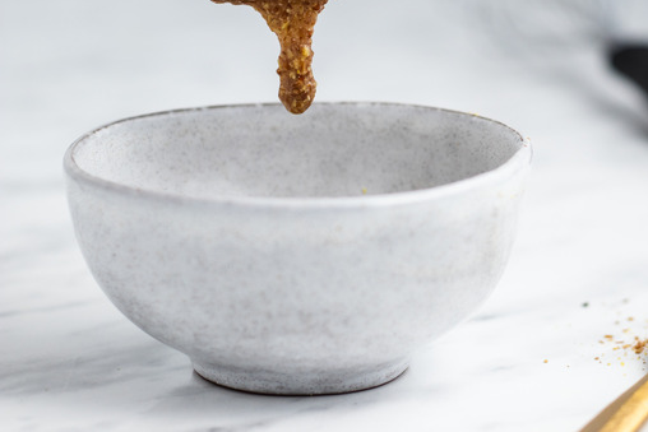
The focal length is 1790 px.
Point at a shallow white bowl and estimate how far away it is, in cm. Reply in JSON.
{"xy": [299, 233], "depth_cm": 41.5}
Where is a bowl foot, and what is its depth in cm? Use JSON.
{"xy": [300, 377], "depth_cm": 44.5}
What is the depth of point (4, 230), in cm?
58.8
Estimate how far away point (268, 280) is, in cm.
42.0
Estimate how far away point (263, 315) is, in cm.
42.4
